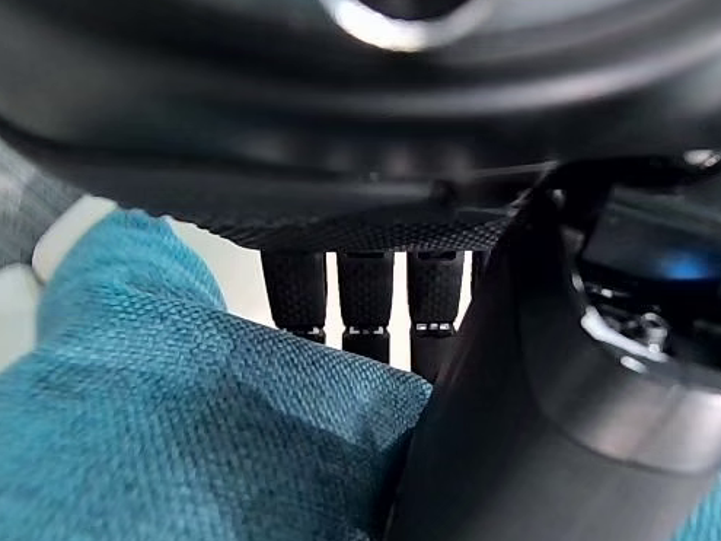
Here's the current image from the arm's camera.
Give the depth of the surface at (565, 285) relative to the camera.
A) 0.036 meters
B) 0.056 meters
B
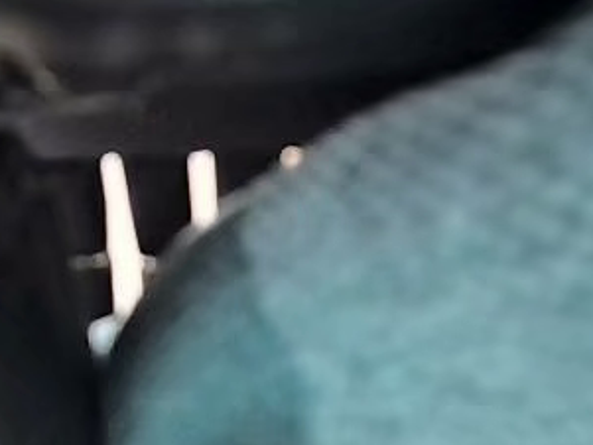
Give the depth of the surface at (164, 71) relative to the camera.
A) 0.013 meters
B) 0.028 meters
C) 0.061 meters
C
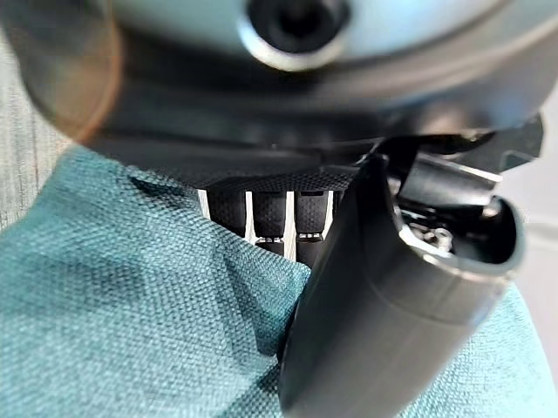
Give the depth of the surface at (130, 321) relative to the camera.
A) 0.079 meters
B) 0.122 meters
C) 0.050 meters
A
